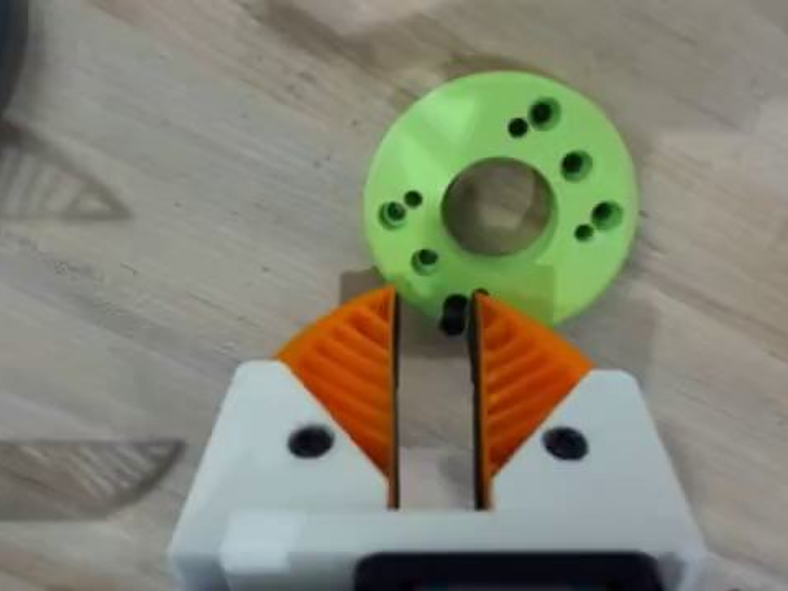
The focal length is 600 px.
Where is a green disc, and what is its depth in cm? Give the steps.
Pixel: (511, 115)
Endpoints: (366, 190), (637, 202)
Span in pixels = √((637 - 366)² + (202 - 190)²) = 271 px
Actual span ≈ 8.9 cm
Depth = focal length × actual span / span in pixels = 600 × 8.9 / 271 = 19.7 cm
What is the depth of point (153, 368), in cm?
24.9
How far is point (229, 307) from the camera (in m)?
0.238
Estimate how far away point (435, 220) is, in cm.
20.2
